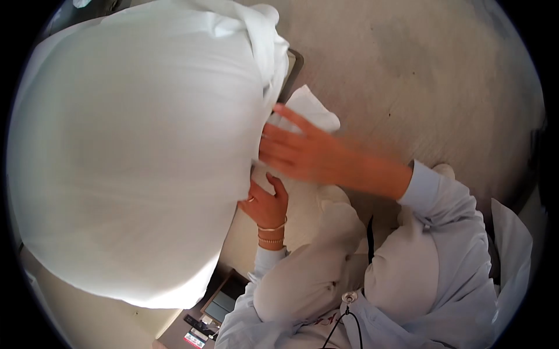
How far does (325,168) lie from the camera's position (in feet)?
0.72

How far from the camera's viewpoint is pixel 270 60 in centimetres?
16.1

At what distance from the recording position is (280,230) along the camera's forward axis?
360mm

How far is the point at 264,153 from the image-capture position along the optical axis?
0.22m

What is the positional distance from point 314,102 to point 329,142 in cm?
7.4

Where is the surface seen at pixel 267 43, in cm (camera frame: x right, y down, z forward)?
(-1.3, -13.0, 14.7)

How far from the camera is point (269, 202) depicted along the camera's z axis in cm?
30.6

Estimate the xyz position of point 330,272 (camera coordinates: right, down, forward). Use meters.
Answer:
(0.098, 0.201, 0.303)

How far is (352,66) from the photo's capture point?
1.219 ft

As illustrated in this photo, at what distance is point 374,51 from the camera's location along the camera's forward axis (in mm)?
323

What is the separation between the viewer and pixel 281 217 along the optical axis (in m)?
0.34

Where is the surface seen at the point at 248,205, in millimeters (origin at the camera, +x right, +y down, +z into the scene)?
(-56, 61, 306)

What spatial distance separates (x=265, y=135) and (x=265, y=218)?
0.543 feet

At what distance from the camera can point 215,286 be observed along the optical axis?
3.834 feet
